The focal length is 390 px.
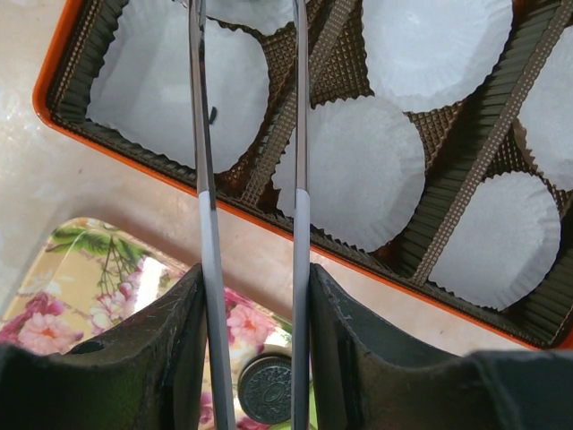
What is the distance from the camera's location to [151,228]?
237 mm

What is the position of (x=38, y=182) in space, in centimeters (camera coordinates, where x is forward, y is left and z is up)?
(22.2, 14.7, 1.9)

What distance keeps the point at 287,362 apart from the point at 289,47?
0.640 ft

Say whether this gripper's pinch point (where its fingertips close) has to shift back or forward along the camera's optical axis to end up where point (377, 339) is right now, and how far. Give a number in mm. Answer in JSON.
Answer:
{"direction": "back", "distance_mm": 70}

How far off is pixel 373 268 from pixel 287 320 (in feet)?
0.24

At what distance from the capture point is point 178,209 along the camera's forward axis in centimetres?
23.7

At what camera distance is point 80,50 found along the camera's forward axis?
171 millimetres

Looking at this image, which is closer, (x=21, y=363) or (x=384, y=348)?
(x=21, y=363)

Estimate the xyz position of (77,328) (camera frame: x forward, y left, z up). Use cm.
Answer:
(23.8, 13.2, -7.2)

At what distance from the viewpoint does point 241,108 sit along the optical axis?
0.23m

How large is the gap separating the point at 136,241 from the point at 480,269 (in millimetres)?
227

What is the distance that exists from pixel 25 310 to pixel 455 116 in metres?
0.29

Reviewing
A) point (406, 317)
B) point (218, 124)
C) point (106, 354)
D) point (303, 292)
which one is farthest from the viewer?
point (406, 317)

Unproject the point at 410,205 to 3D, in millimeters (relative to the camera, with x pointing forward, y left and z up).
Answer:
(241, -76, 6)

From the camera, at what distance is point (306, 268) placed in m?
0.13

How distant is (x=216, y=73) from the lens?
22.3cm

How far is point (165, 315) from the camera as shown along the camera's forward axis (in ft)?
0.30

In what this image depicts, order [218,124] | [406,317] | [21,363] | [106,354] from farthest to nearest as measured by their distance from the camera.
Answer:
[406,317]
[218,124]
[106,354]
[21,363]

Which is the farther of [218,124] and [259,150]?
[218,124]

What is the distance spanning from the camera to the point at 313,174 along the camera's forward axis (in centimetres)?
24.3

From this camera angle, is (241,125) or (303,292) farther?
(241,125)

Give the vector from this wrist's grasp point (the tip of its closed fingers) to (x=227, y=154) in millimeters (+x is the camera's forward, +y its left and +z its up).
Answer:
(79, 25, 57)

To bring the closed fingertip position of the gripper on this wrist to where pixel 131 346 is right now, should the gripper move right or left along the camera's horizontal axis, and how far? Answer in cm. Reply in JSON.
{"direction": "left", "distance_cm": 1.9}

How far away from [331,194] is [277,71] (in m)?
0.08

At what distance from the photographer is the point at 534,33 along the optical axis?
21.2cm

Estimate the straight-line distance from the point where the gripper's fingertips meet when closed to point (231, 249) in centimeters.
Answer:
10.1

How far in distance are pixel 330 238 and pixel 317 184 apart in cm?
3.7
